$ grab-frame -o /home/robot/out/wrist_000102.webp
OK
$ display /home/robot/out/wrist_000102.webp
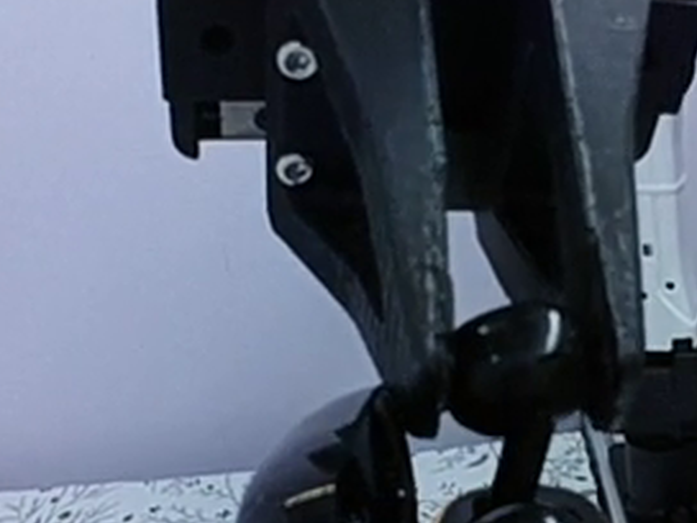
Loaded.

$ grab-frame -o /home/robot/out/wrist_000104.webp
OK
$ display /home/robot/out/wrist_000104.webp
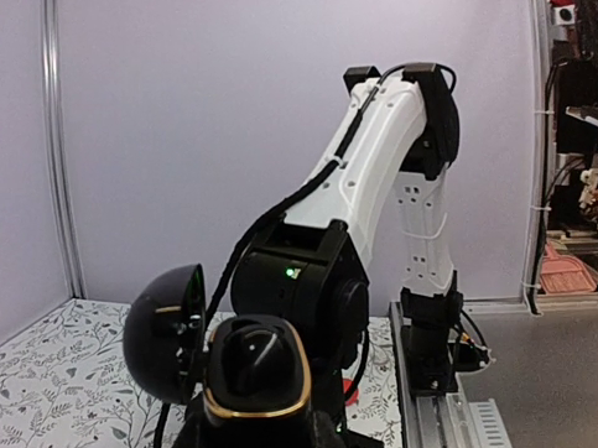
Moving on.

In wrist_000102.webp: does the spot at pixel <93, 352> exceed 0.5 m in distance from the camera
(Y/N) Y
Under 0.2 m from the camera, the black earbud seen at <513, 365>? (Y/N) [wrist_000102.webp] Y
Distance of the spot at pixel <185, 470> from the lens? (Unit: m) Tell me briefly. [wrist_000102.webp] About 0.881 m.
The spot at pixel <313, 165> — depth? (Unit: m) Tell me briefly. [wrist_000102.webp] 0.146 m, roughly.
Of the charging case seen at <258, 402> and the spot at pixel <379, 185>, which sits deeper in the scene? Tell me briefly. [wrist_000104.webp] It would be the spot at pixel <379, 185>.
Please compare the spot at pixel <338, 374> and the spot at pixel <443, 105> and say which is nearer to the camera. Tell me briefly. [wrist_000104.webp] the spot at pixel <338, 374>
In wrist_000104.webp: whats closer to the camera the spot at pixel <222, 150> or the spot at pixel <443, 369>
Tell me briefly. The nearer one is the spot at pixel <443, 369>.
